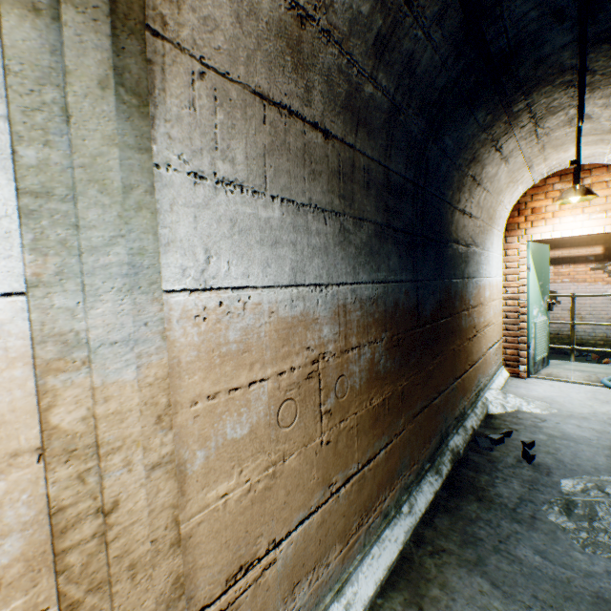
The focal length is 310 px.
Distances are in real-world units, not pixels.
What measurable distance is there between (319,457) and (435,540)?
1.19 metres

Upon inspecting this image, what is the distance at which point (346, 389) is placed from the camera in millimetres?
1511

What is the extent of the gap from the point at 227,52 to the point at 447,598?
8.26 ft

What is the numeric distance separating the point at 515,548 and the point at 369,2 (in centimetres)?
290

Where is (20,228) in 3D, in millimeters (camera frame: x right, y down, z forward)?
(-566, -153, 606)

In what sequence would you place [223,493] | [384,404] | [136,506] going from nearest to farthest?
[136,506] < [223,493] < [384,404]

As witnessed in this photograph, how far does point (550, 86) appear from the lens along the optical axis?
238 centimetres

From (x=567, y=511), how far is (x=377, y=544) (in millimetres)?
1340

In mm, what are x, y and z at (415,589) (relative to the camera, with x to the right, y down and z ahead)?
(572, 1474, 1586)

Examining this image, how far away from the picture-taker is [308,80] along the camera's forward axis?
1.21 metres

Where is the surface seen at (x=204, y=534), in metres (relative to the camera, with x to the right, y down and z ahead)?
(-0.31, 0.70, 0.93)

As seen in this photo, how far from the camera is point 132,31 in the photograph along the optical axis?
0.72 m

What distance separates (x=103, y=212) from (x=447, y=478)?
113 inches

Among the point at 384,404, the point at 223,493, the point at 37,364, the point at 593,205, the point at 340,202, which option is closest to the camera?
the point at 37,364

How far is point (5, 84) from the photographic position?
1.94ft

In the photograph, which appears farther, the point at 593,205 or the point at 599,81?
the point at 593,205

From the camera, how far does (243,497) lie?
3.42ft

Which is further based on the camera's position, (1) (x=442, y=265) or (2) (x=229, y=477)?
(1) (x=442, y=265)

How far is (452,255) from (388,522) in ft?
7.22

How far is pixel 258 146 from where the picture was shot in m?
1.07

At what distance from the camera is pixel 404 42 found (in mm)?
1495

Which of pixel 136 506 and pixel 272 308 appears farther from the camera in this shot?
pixel 272 308

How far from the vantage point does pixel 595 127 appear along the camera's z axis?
121 inches
